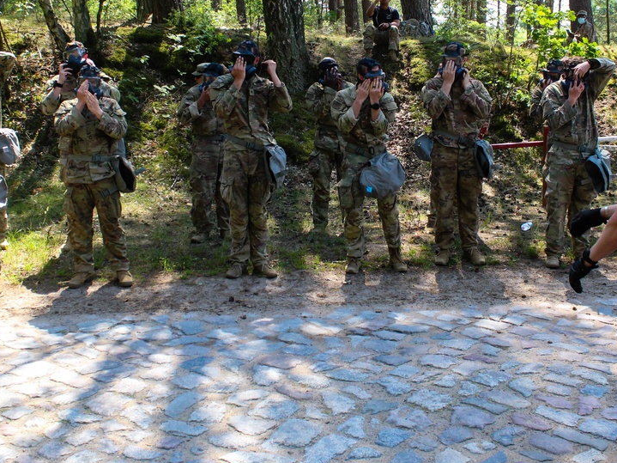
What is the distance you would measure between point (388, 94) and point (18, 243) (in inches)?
200

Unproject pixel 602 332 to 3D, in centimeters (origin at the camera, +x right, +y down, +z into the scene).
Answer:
(267, 92, 624)

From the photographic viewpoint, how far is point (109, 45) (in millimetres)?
12906

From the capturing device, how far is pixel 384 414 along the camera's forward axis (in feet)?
15.8

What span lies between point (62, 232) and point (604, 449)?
7.44m

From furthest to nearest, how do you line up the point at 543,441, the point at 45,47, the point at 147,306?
the point at 45,47, the point at 147,306, the point at 543,441

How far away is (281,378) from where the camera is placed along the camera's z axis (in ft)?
17.8

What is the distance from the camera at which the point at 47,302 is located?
24.3 ft

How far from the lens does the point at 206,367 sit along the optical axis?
223 inches

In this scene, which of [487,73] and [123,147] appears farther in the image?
[487,73]

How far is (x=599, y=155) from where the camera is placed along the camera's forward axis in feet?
26.5

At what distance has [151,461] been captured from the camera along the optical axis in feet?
14.1

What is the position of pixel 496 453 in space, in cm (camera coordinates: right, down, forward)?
(118, 139, 431)

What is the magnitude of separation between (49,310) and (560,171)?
6.00 meters

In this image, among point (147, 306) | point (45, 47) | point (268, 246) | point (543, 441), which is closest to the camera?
point (543, 441)

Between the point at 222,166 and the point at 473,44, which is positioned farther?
the point at 473,44

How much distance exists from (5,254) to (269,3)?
618cm

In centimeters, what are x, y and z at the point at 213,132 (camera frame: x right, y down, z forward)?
(-127, -131, 918)

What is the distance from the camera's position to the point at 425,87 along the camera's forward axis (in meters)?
8.26

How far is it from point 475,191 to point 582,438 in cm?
437

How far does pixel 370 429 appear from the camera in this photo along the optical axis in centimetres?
463

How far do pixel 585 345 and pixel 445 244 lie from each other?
9.13 ft
